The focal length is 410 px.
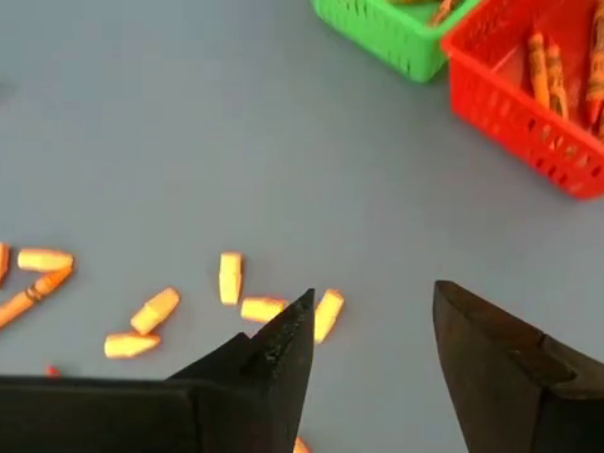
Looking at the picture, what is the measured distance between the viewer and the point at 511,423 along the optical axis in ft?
0.215

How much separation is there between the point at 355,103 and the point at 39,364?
0.223 m

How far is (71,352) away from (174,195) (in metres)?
0.098

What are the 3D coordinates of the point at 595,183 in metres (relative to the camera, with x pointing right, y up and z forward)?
(0.138, 0.020, 0.182)

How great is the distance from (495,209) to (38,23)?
0.331m

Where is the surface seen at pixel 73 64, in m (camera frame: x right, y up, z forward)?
(-0.153, 0.109, 0.282)

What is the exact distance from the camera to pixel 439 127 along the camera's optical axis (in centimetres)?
23.2

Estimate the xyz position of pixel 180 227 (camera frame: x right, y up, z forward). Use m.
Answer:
(-0.067, 0.000, 0.232)

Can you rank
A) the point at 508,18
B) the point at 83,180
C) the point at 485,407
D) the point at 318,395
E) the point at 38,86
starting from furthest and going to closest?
1. the point at 38,86
2. the point at 83,180
3. the point at 508,18
4. the point at 318,395
5. the point at 485,407

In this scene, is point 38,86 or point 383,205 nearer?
point 383,205

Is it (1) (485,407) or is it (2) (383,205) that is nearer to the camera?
(1) (485,407)

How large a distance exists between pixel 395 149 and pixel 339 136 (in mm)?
34

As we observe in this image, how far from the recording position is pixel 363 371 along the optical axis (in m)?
0.194

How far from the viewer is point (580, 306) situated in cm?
19.0

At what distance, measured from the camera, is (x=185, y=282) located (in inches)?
8.69

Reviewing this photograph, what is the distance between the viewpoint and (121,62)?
27.8 cm

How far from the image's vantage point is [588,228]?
202 millimetres

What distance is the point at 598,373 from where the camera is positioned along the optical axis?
5.8 cm

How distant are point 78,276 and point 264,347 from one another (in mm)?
200

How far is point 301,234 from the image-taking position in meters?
0.221

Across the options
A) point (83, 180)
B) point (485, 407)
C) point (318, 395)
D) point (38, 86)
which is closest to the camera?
point (485, 407)

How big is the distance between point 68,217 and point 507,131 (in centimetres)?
24.7
